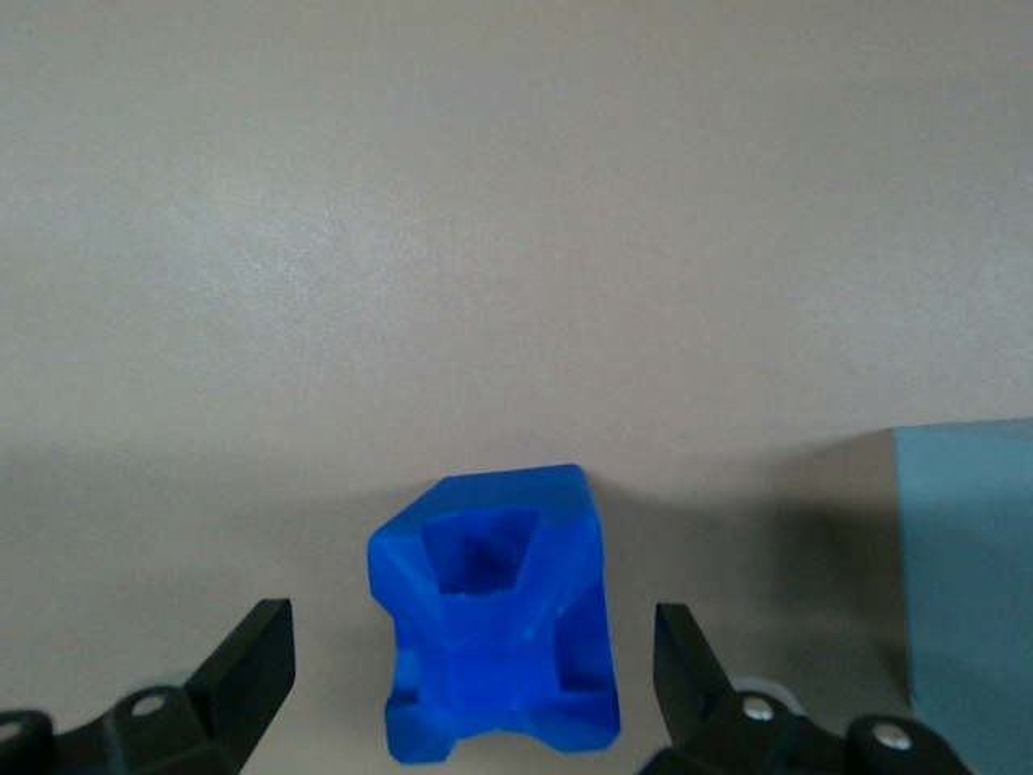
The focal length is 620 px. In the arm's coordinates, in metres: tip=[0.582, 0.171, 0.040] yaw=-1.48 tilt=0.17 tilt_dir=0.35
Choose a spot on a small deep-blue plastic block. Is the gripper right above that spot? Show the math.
Small deep-blue plastic block: at (493, 632)
Going straight down, the gripper lands at: (484, 602)
Offset right in the image ≈ 0.007 m
Offset up in the image ≈ 0.008 m (as if seen from straight overhead; perspective puts the point's pixel below the landing spot)
Image right, in the arm's axes = (cos(yaw), sin(yaw)) = (cos(-1.48), sin(-1.48)) = (0.091, -0.996)
Image up, in the arm's axes = (-sin(yaw), cos(yaw)) = (0.996, 0.091)
Move = offset right * image right + offset up * image up = 0.007 * (0.091, -0.996) + 0.008 * (0.996, 0.091) = (0.009, -0.006) m
Goal = tip + move = (0.582, 0.171) + (0.009, -0.006) = (0.591, 0.165) m
Length of the move = sqrt(0.009^2 + (-0.006)^2) = 0.011 m
Lined up (within 0.02 m)? 0.011 < 0.02, so yes
